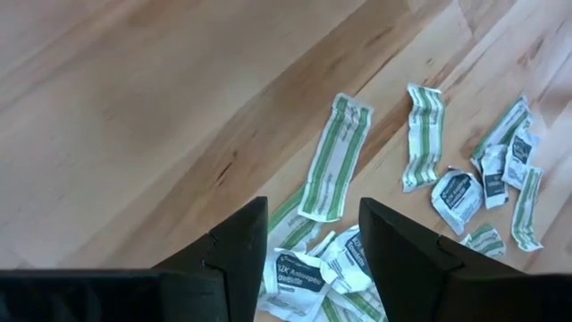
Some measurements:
Operator: Gripper needs to go left or right to reach the long green-striped sachet at 332,156?
Robot: The long green-striped sachet at 332,156? right.
